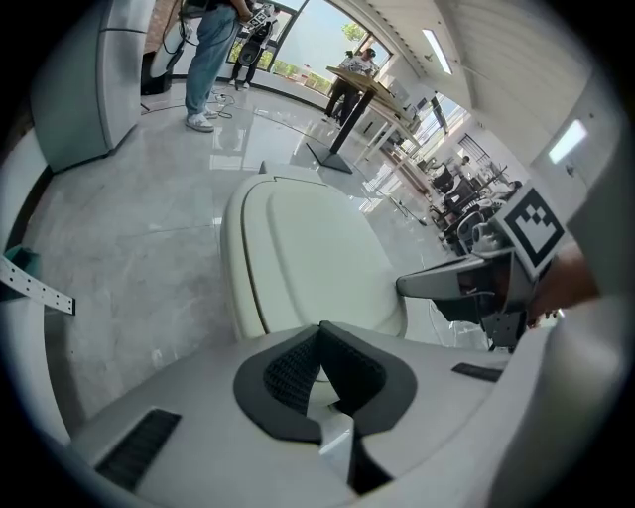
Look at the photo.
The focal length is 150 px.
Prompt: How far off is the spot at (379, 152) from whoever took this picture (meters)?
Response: 3.124 m

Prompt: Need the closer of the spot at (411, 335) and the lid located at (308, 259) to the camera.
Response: the lid located at (308, 259)

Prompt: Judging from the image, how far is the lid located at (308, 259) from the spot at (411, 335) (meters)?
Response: 0.959 m

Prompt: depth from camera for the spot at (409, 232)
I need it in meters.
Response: 1.361 m

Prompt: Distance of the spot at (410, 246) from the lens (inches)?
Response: 48.0 in

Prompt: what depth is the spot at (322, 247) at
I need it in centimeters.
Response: 15.3 cm

